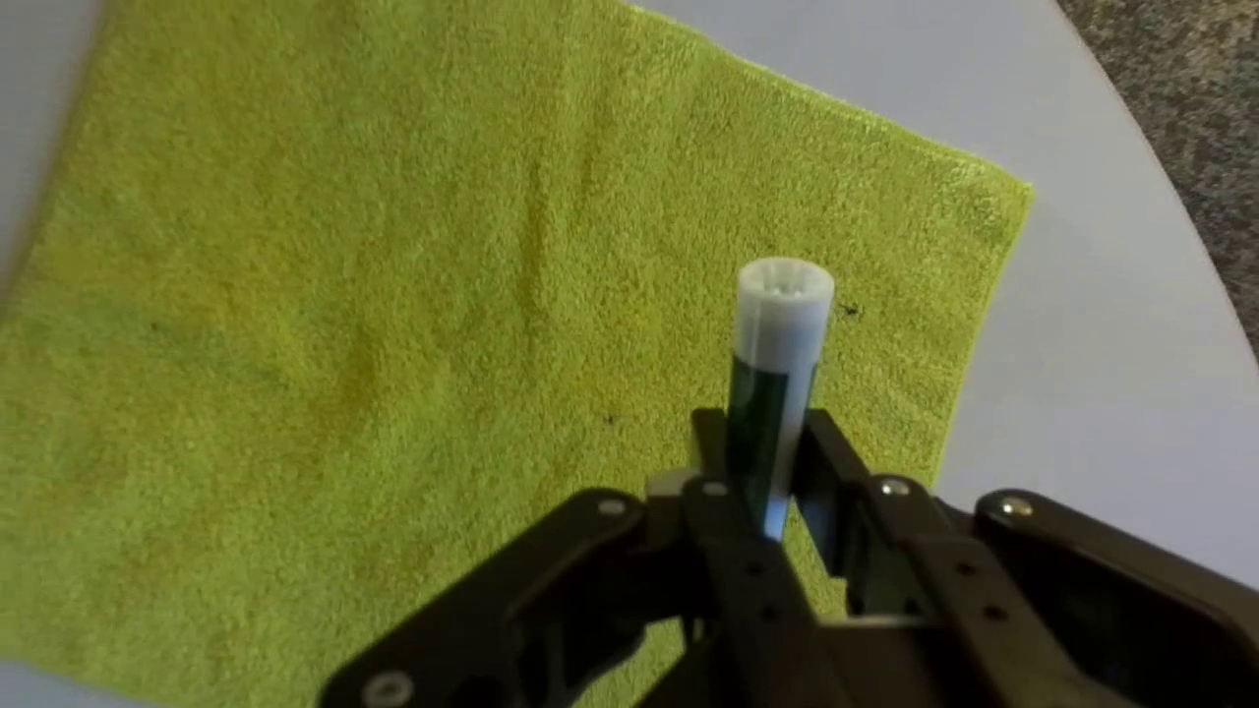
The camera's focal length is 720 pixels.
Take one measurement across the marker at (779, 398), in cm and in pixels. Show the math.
True size ≈ 1.7 cm
Edge pixels: (730, 389), (808, 404)
Size in pixels = √((808 − 730)² + (404 − 389)²) = 79 px
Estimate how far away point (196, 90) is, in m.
0.274
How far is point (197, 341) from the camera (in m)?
0.276
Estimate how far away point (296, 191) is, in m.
0.279
